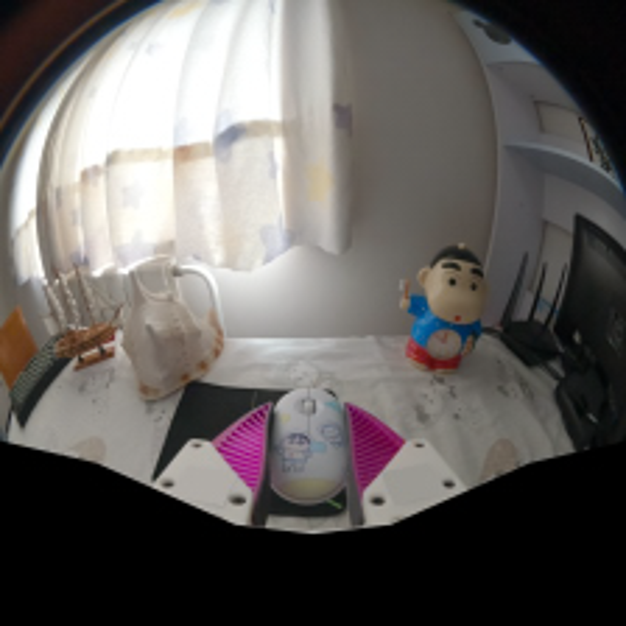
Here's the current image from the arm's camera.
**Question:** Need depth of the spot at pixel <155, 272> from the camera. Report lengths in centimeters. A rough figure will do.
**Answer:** approx. 56 cm

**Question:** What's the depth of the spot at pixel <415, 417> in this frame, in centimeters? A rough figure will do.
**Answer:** approx. 32 cm

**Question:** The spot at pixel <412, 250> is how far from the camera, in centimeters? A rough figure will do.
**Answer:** approx. 65 cm

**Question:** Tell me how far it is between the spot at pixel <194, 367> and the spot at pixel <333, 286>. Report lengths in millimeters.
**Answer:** approx. 459 mm

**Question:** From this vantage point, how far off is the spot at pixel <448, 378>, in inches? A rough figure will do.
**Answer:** approx. 15 in

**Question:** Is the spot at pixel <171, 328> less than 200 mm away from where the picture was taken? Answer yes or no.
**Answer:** no

